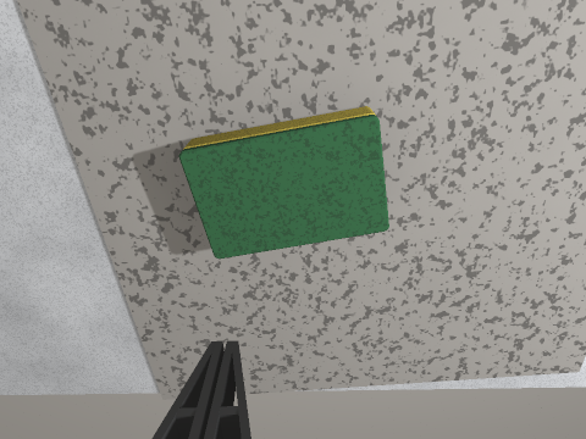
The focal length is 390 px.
Operator: The sponge located at (289, 182) — depth in millimeters?
Robot: roughly 224mm
Operator: How distant is the surface at (181, 31) from the surface at (216, 112) in millimeters?
Robot: roughly 46mm
Operator: The surface at (216, 112) and the surface at (158, 395): how much farther off is the second one in millimeters?
Robot: roughly 1474mm
